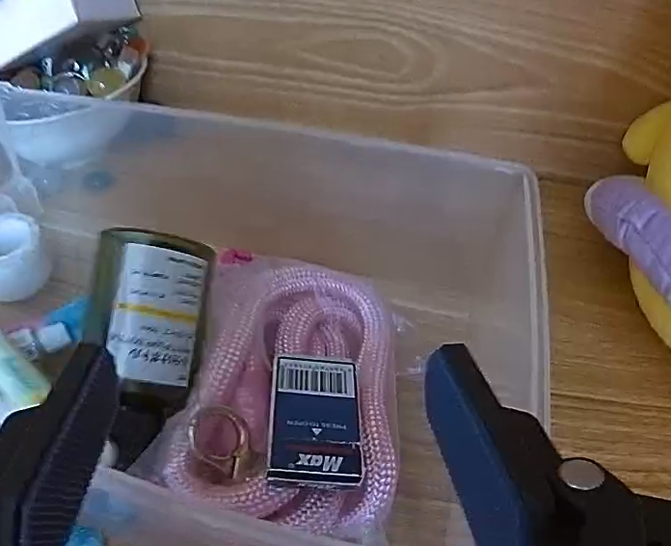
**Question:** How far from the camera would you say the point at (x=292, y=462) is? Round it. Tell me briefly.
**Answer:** Close to 16 centimeters.

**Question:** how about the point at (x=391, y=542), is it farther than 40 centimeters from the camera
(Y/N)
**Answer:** N

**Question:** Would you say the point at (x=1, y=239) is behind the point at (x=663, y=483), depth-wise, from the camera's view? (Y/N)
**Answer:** Y

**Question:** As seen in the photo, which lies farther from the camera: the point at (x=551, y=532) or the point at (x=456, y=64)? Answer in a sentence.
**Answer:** The point at (x=456, y=64) is the farther one.

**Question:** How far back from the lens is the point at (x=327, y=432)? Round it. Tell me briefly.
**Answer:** Estimated at 17 centimeters.

